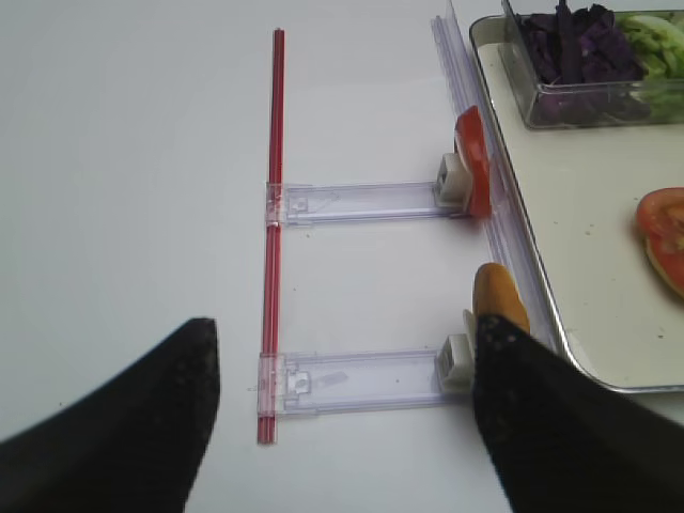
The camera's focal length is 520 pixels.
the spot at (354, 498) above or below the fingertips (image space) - Below.
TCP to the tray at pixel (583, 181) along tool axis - 30 centimeters.
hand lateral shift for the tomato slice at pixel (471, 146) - Right by 9 centimeters.
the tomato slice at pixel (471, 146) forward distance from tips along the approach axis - 26 centimeters.
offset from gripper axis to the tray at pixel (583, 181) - Right by 19 centimeters, down by 5 centimeters.
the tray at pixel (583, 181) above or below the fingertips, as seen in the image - Above.
